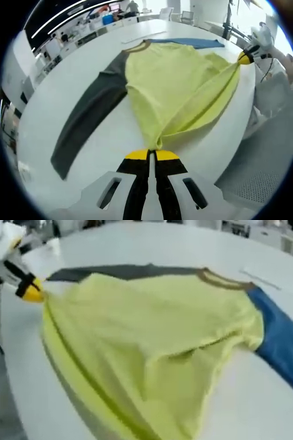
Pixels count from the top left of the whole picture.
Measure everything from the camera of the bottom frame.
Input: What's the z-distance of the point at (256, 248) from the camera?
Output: ~0.712 m
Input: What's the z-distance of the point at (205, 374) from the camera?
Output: ~0.191 m
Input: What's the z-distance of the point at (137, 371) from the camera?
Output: ~0.199 m
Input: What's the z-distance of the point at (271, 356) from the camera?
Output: ~0.212 m
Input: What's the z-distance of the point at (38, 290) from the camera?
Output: ~0.329 m
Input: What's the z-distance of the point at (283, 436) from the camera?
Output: ~0.130 m
